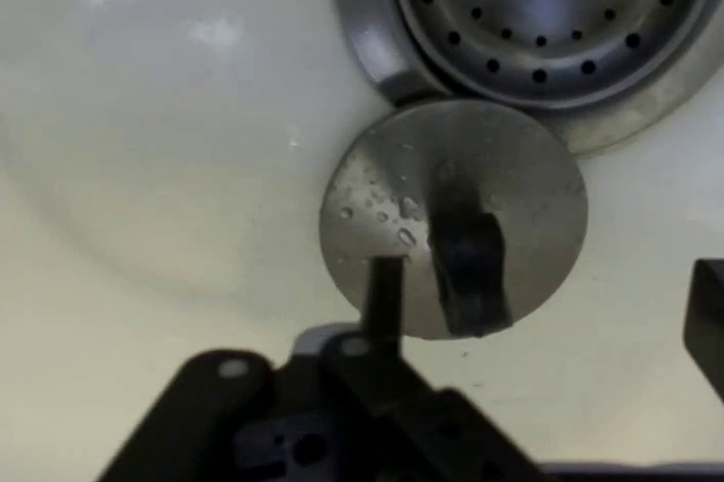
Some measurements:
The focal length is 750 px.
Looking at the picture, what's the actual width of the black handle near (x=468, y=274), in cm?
About 1.7 cm across.
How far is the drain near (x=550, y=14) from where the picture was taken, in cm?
About 19.3 cm from the camera.
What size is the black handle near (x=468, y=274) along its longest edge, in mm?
32 mm, roughly.
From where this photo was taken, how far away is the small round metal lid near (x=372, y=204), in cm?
I'd say 20.2 cm.
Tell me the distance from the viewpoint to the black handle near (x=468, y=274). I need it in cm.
I'd say 18.1 cm.
